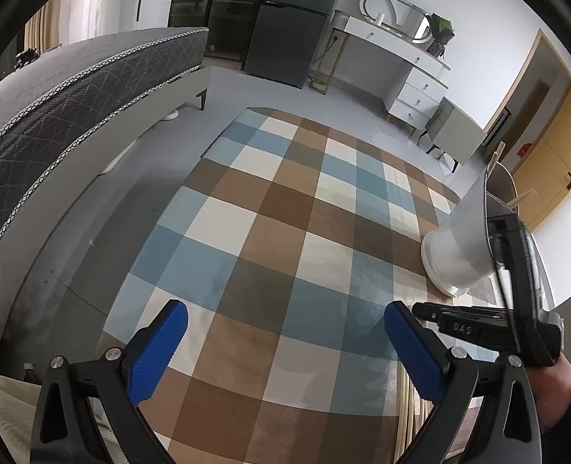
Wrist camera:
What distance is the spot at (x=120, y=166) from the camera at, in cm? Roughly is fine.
About 70 cm from the camera.
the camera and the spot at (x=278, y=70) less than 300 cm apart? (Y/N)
Y
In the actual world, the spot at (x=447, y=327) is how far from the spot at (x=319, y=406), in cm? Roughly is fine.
Close to 13 cm.
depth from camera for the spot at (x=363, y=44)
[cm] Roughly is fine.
About 153 cm from the camera.
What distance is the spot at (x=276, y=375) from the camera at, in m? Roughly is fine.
Looks like 0.18 m.
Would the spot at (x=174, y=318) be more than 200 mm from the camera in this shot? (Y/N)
N
